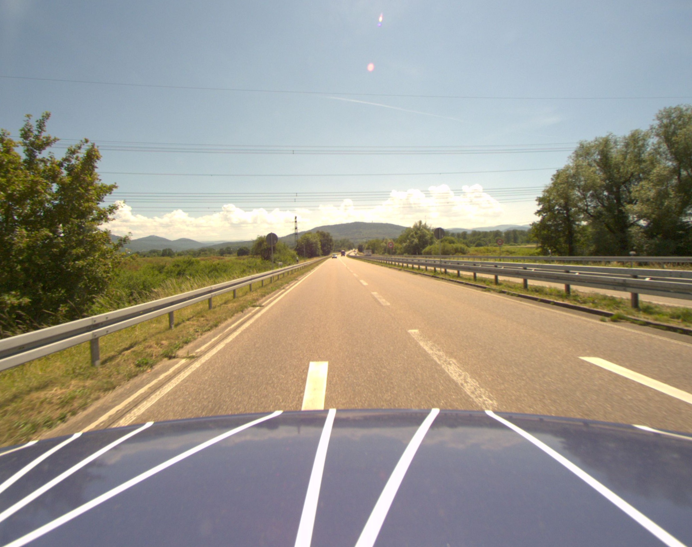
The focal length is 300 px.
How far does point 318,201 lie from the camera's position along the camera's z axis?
5023cm

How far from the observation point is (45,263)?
254 inches

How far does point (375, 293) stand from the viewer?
36.5 feet

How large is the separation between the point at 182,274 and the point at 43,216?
116ft

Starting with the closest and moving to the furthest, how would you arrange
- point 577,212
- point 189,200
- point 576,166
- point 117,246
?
point 117,246, point 576,166, point 577,212, point 189,200

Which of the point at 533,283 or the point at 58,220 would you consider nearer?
the point at 58,220

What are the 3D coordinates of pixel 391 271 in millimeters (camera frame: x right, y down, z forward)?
(3099, -165, 21379)

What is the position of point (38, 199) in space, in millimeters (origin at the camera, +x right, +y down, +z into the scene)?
(-7004, -1690, 6532)

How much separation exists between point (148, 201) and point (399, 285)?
4702 cm

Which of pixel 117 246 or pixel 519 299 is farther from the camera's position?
pixel 519 299

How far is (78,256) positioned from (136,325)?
12.8 feet

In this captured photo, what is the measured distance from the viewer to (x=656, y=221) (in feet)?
99.8

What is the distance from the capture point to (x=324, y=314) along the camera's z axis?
8472 millimetres

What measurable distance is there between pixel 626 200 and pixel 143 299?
49.1m

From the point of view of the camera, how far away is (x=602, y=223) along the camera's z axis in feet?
103

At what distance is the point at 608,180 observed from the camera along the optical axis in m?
32.9

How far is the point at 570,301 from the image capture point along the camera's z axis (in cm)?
845

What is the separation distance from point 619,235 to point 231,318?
38857 millimetres

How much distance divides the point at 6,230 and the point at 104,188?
229cm

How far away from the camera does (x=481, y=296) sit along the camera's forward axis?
9.96 meters

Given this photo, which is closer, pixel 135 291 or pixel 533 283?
pixel 533 283

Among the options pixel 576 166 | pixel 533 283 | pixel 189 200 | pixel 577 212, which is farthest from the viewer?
pixel 189 200

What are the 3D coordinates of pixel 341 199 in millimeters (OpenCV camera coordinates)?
(-923, -13145, 52978)
